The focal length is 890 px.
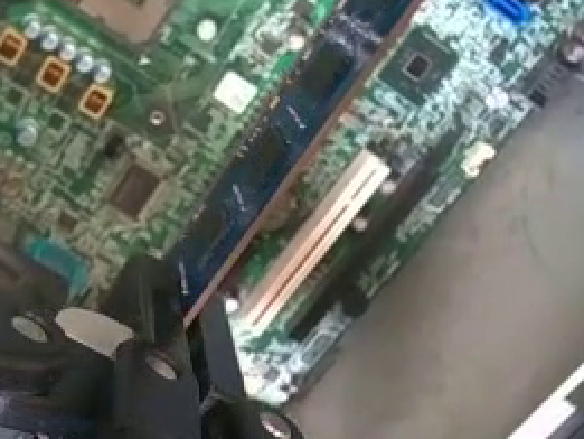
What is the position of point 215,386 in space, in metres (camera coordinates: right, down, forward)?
(-0.011, 0.024, 0.127)

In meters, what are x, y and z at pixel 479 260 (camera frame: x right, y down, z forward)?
(0.069, 0.016, 0.348)

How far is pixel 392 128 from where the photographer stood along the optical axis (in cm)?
36.4

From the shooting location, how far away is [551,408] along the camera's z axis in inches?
9.34

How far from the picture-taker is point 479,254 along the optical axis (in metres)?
0.350

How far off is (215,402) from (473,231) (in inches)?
9.84

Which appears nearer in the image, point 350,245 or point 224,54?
point 224,54

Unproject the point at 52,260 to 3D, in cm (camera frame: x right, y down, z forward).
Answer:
(-9.8, 1.6, 35.5)

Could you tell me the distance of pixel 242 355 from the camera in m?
0.390

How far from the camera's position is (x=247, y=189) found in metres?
0.151

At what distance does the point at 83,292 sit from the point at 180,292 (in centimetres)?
22.9

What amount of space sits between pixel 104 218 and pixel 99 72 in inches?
2.38

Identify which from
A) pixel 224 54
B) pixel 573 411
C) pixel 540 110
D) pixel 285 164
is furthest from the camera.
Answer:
pixel 540 110

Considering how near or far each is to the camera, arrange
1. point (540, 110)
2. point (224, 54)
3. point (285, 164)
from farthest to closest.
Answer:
point (540, 110), point (224, 54), point (285, 164)

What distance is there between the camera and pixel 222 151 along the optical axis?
35.5 cm

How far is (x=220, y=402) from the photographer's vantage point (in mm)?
124

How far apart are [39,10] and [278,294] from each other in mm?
144

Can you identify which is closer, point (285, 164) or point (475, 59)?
point (285, 164)

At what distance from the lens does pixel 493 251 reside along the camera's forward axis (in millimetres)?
344

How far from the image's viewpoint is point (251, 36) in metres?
0.342

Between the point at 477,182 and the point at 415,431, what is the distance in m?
0.110

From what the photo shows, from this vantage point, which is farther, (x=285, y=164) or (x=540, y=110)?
(x=540, y=110)
